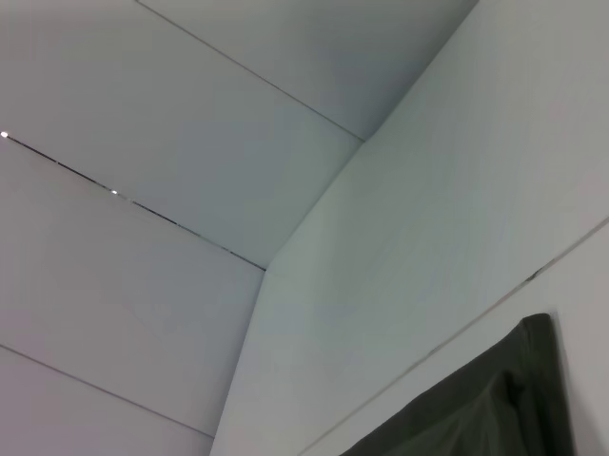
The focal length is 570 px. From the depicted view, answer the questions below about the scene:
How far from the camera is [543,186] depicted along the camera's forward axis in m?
0.460

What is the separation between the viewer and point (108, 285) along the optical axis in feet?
3.543

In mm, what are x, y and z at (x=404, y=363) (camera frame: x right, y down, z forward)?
(85, 120, 518)

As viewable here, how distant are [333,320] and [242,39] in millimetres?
502

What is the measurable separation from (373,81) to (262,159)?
0.855 feet

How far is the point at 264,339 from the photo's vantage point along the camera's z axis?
1.018m

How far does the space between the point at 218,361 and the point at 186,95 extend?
19.75 inches

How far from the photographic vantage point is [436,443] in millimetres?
418

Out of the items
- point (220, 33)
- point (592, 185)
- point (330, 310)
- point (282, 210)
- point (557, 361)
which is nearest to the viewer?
point (557, 361)

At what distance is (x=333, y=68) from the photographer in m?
0.976

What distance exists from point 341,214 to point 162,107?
0.386 metres

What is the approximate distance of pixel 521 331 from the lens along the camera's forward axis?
379 mm

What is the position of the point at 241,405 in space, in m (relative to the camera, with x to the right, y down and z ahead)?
(-0.113, 0.287, 0.948)

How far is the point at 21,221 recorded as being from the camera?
41.80 inches

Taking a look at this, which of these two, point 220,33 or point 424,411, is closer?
point 424,411

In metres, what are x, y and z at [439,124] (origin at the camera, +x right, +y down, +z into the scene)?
(0.169, -0.138, 0.756)

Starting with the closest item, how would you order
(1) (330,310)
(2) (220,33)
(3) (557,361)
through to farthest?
(3) (557,361) < (1) (330,310) < (2) (220,33)

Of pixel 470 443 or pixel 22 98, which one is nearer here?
pixel 470 443

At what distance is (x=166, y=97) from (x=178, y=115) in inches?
1.52

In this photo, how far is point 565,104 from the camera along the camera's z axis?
0.495 metres

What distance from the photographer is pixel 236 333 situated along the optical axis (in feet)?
3.800

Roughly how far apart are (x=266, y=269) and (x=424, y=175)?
0.627 m
